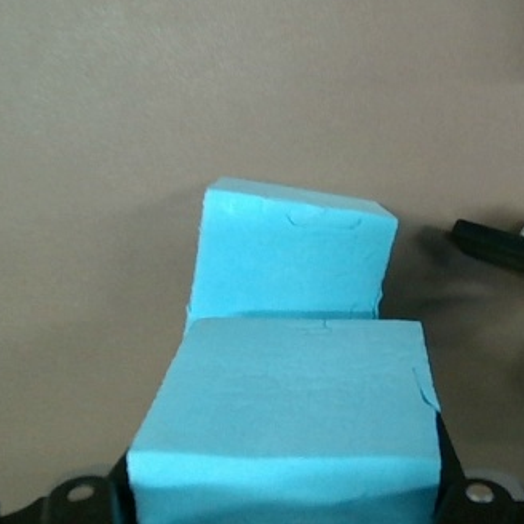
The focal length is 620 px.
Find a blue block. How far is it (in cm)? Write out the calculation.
Pixel: (285, 456)
Edges: (131, 447), (438, 447)
Apparent size = 438 - 131 = 307 px
Actual size ≈ 5.6 cm
Depth = focal length × actual size / apparent size = 620 × 5.6 / 307 = 11.3 cm
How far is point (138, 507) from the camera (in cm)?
11.1
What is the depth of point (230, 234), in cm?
18.9
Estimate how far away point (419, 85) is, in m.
0.247
